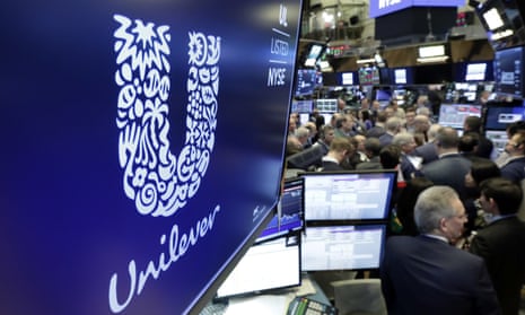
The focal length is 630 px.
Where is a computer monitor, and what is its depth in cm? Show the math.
Location: (348, 194)
Edges: (305, 198), (392, 191)
Size in the image = √((392 - 305)² + (198 - 191)²) = 87 px
Physical size ≈ 48.0 cm
Depth = focal length × physical size / size in the image = 630 × 48.0 / 87 = 347.6 cm
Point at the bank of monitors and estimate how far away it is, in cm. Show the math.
Location: (346, 219)
Edges: (324, 270), (366, 171)
Size in the image = √((366 - 324)² + (270 - 171)²) = 108 px
Physical size ≈ 59.8 cm
Depth = focal length × physical size / size in the image = 630 × 59.8 / 108 = 348.8 cm
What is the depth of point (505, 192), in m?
3.894
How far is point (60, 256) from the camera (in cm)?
153.6
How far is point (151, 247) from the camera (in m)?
1.723
